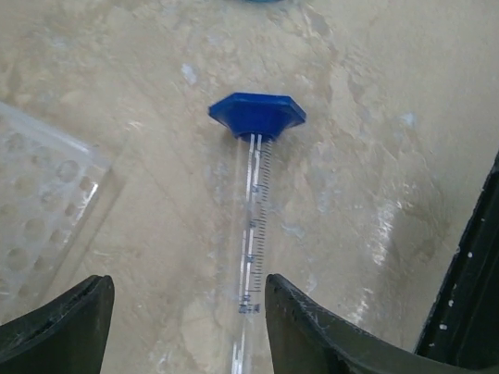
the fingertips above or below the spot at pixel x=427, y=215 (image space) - below
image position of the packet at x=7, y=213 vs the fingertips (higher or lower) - higher
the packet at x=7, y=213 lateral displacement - 12.1 cm to the left
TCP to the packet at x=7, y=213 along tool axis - 9.1 cm
